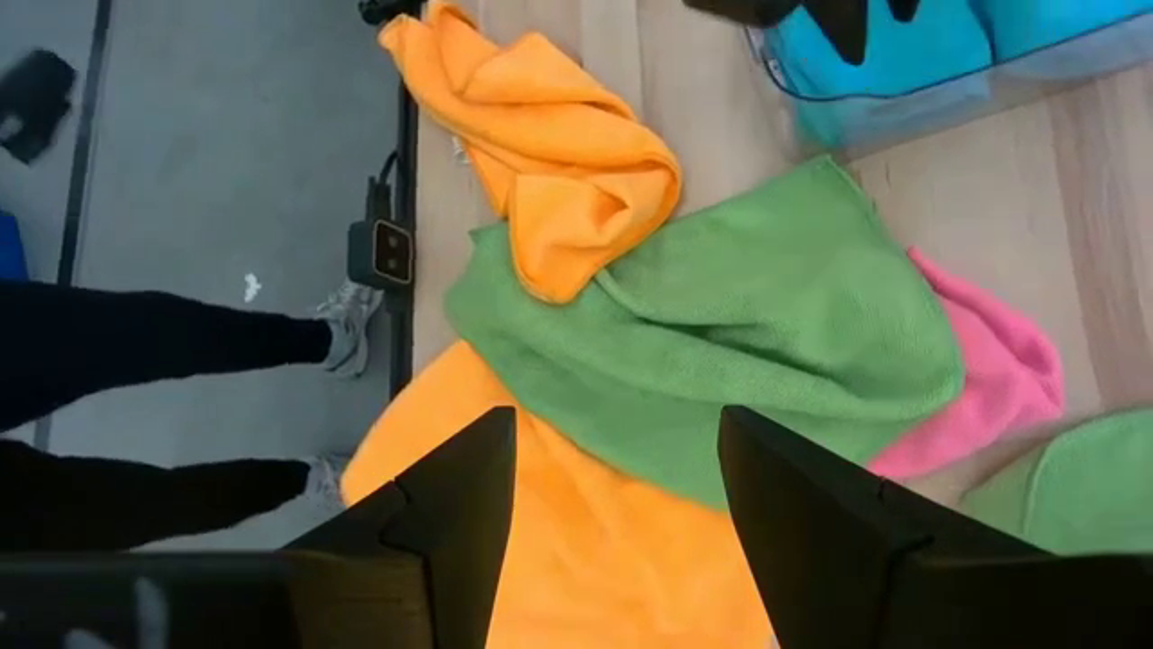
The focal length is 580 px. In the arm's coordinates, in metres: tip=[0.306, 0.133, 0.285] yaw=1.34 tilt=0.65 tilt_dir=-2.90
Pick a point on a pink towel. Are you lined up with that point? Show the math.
Pink towel: at (1011, 399)
Where the gripper would land if it went straight down: (733, 443)
Error right in the picture ~ 0.146 m
Error up in the picture ~ 0.021 m
Picture right, in the arm's axes = (cos(yaw), sin(yaw)) = (cos(1.34), sin(1.34)) = (0.229, 0.973)
Picture up, in the arm's axes = (-sin(yaw), cos(yaw)) = (-0.973, 0.229)
Move = error right * picture right + error up * picture up = 0.146 * (0.229, 0.973) + 0.021 * (-0.973, 0.229) = (0.013, 0.147) m
Target = tip + move = (0.306, 0.133) + (0.013, 0.147) = (0.319, 0.280) m
Distance to move = sqrt(0.013**2 + 0.147**2) = 0.148 m
Lined up (within 0.02 m)? 0.148 >= 0.02, so no
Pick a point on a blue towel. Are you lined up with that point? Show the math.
Blue towel: at (926, 51)
Where the gripper would land if it went straight down: (733, 443)
Error right in the picture ~ 0.125 m
Error up in the picture ~ 0.223 m
Picture right, in the arm's axes = (cos(yaw), sin(yaw)) = (cos(1.34), sin(1.34)) = (0.229, 0.973)
Picture up, in the arm's axes = (-sin(yaw), cos(yaw)) = (-0.973, 0.229)
Move = error right * picture right + error up * picture up = 0.125 * (0.229, 0.973) + 0.223 * (-0.973, 0.229) = (-0.188, 0.173) m
Target = tip + move = (0.306, 0.133) + (-0.188, 0.173) = (0.118, 0.306) m
Distance to move = sqrt((-0.188)**2 + 0.173**2) = 0.255 m
Lined up (within 0.02 m)? 0.255 >= 0.02, so no
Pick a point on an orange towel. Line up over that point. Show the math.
Orange towel: at (579, 172)
Where the gripper would land if it went straight down: (733, 443)
Error right in the picture ~ -0.099 m
Error up in the picture ~ 0.198 m
Picture right, in the arm's axes = (cos(yaw), sin(yaw)) = (cos(1.34), sin(1.34)) = (0.229, 0.973)
Picture up, in the arm's axes = (-sin(yaw), cos(yaw)) = (-0.973, 0.229)
Move = error right * picture right + error up * picture up = -0.099 * (0.229, 0.973) + 0.198 * (-0.973, 0.229) = (-0.215, -0.051) m
Target = tip + move = (0.306, 0.133) + (-0.215, -0.051) = (0.091, 0.082) m
Distance to move = sqrt((-0.215)**2 + (-0.051)**2) = 0.221 m
Already lined up (within 0.02 m)? 0.221 >= 0.02, so no
